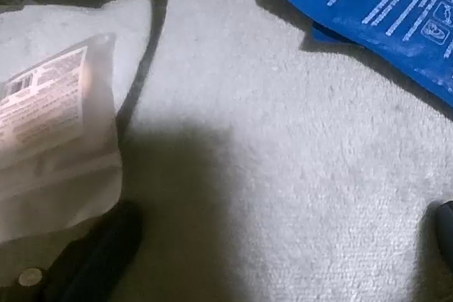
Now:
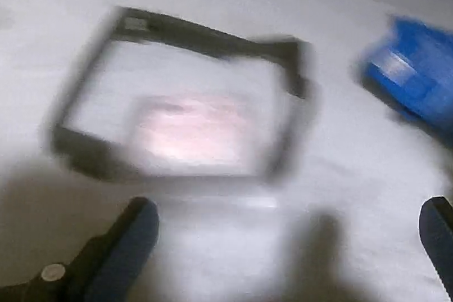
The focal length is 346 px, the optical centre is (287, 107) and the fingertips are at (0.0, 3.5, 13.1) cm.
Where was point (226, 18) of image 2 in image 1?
out of view
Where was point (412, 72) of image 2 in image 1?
out of view
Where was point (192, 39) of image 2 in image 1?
out of view
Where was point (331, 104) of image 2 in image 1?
[214, 37]
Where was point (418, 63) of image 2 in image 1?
out of view
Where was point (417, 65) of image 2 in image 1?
out of view
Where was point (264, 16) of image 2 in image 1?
out of view
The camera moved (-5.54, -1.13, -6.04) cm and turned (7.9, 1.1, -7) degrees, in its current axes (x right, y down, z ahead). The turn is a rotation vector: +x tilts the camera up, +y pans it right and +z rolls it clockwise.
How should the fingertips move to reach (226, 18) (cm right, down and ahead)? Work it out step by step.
In image 1: out of view, so can't triangulate
Depth ≈ 24.4 cm
Right of the camera ≈ -4.5 cm
Down from the camera ≈ -6.5 cm
From the fingertips = (right, down, depth) − fingertips = (-4.5, -6.5, 24.4) − (0.0, 3.5, 13.1) = (-4.5, -10.0, 11.3) cm
If I closed now, would that point be between the fingertips? no
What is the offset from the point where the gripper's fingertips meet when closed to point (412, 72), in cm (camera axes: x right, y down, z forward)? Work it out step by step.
In image 1: out of view, so can't triangulate
Depth ≈ 21.9 cm
Right of the camera ≈ 8.4 cm
Down from the camera ≈ -2.3 cm
From the fingertips = (right, down, depth) − fingertips = (8.4, -2.3, 21.9) − (0.0, 3.5, 13.1) = (8.4, -5.8, 8.8) cm
If I closed now, would that point be between the fingertips? no
